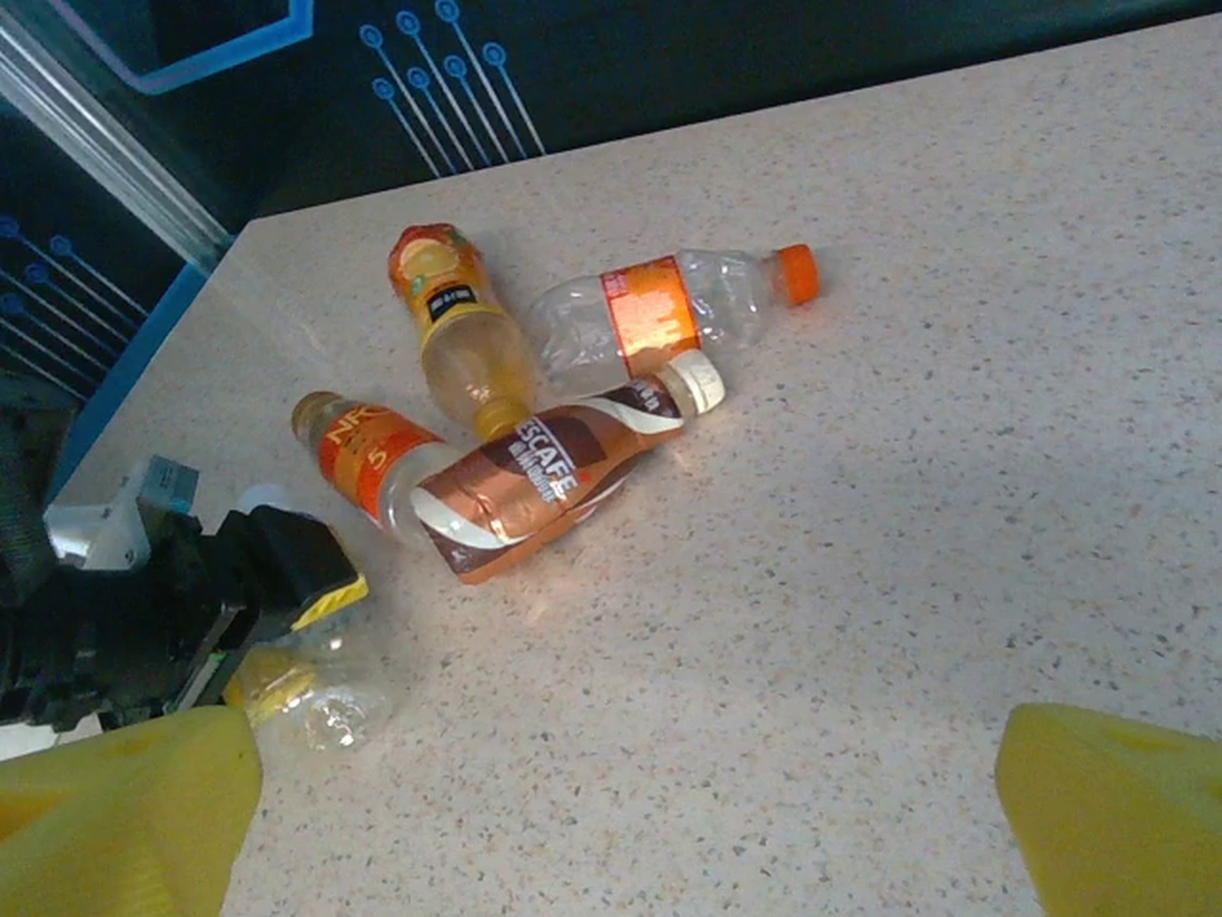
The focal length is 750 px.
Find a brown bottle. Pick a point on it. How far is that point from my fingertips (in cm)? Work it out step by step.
Where the fingertips would meet: at (624, 744), depth ≈ 9.3 cm
Brown bottle: at (531, 482), depth ≈ 34.7 cm
Ahead = object depth − fingertip depth = 34.7 − 9.3 = 25.4 cm
Right of the fingertips ≈ -3.9 cm
Down from the fingertips ≈ -2.7 cm
Total distance = √(ahead² + right² + down²) = √(25.4² + (-3.9)² + (-2.7)²) = 25.8 cm
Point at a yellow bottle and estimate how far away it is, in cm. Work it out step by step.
Position in the image: (472, 348)
Edge pixels: (420, 344), (506, 314)
Size in pixels = √((506 − 420)² + (344 − 314)²) = 91 px
Physical size ≈ 5.3 cm
Distance = focal length × physical size / size in pixels = 750 × 5.3 / 91 = 43.7 cm
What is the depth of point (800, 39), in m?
0.491
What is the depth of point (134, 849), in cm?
7.1
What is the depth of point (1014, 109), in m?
0.432
